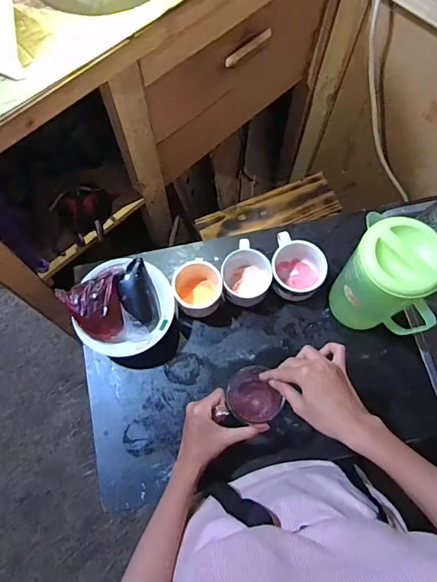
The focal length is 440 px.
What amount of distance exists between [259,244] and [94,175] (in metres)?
0.33

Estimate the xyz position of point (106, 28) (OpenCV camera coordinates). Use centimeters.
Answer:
(-13.7, -32.2, 53.7)

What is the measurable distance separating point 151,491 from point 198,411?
0.17 m

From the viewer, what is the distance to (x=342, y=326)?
0.73 metres

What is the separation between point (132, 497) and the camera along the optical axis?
647mm

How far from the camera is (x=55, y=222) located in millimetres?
781

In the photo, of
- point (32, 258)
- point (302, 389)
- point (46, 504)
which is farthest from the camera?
point (46, 504)

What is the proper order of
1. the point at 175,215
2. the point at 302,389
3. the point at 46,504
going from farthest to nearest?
the point at 46,504 → the point at 175,215 → the point at 302,389

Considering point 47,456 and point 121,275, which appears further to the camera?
point 47,456

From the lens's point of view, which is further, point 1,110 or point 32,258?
point 32,258

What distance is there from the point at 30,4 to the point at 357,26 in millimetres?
563

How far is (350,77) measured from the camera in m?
0.89

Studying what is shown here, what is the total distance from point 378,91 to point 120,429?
791 mm

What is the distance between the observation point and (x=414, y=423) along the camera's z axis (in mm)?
679

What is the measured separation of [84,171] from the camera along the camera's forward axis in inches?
30.94

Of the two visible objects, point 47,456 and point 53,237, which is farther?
point 47,456

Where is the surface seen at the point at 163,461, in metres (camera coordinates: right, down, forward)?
(-0.083, 0.259, 0.663)

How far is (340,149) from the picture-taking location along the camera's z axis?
105.4cm

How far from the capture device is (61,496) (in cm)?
131.8

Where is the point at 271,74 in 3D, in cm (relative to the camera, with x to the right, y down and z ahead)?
(10.3, -42.7, 86.0)

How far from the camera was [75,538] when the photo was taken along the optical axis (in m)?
1.30

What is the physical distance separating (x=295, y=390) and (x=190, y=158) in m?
0.54

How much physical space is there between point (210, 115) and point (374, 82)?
1.088 feet
